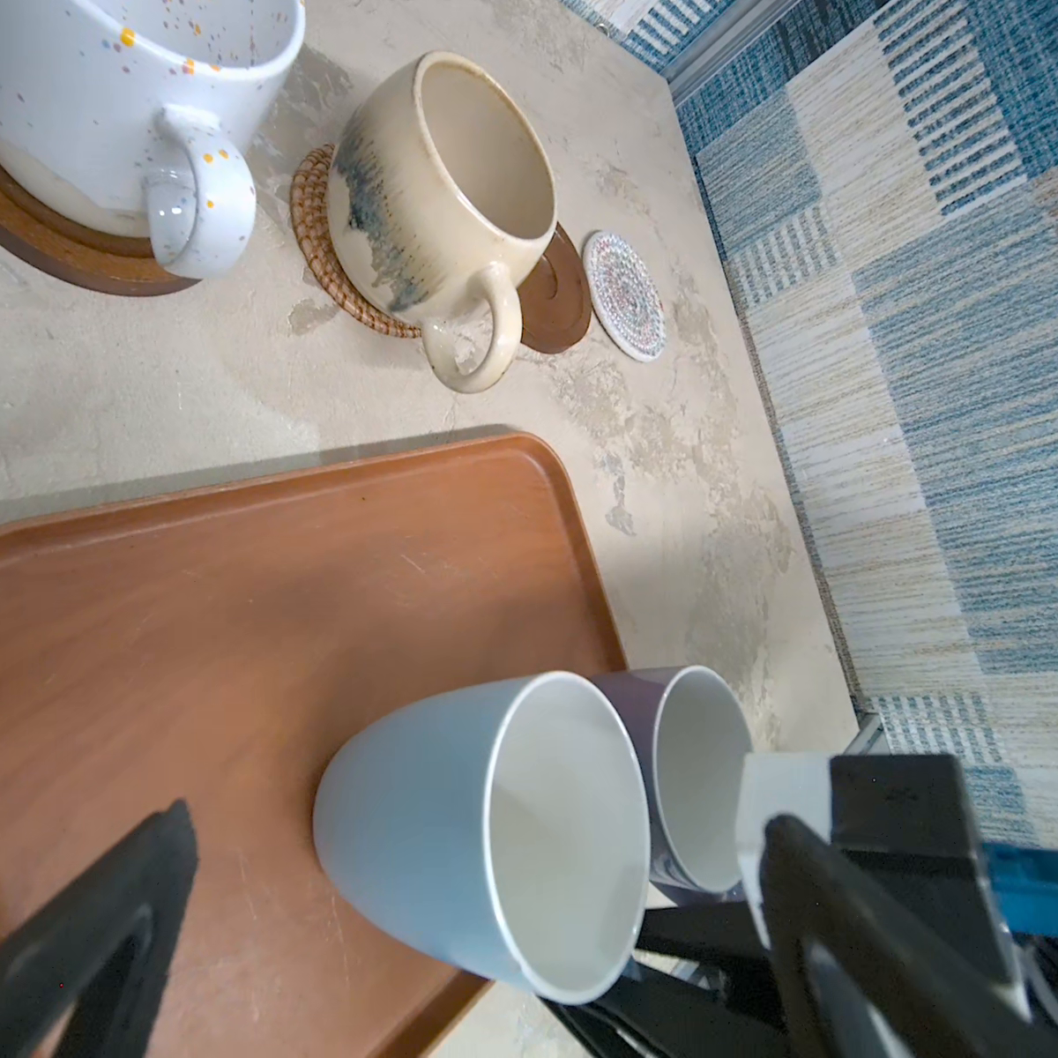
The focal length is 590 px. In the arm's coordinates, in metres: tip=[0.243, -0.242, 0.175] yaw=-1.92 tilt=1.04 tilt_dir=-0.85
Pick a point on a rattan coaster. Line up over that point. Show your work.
Rattan coaster: pixel (316, 248)
Spot straight below the gripper: (181, 812)
Error right in the image: about 0.018 m
Error up in the image: about 0.241 m
Image right, in the arm's axes = (cos(yaw), sin(yaw)) = (cos(-1.92), sin(-1.92)) = (-0.342, -0.940)
Image up, in the arm's axes = (-sin(yaw), cos(yaw)) = (0.940, -0.342)
Move = error right * image right + error up * image up = 0.018 * (-0.342, -0.940) + 0.241 * (0.940, -0.342) = (0.220, -0.099) m
New position = tip + move = (0.243, -0.242) + (0.220, -0.099) = (0.463, -0.341) m
Distance to move = sqrt(0.220^2 + (-0.099)^2) = 0.241 m
Already lined up (within 0.02 m)? 0.241 >= 0.02, so no
